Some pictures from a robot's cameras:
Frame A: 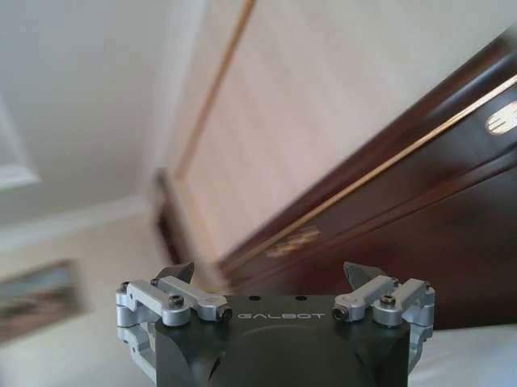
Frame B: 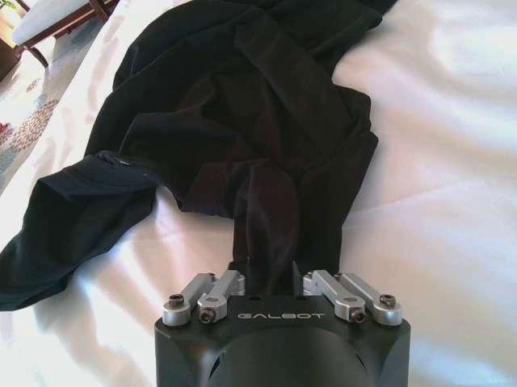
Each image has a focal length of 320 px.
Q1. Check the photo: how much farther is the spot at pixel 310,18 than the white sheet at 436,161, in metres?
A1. 0.16 meters.

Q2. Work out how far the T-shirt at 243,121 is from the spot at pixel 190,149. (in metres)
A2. 0.06 meters.

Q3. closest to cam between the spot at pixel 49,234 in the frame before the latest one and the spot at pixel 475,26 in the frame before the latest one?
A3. The spot at pixel 475,26 in the frame before the latest one.

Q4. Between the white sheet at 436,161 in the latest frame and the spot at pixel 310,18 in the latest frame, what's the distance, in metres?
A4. 0.26 meters.

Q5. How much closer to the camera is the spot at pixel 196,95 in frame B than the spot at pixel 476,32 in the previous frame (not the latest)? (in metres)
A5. 0.25 meters.

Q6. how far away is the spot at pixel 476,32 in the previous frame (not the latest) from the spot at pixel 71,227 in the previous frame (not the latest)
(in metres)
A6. 3.70 meters.

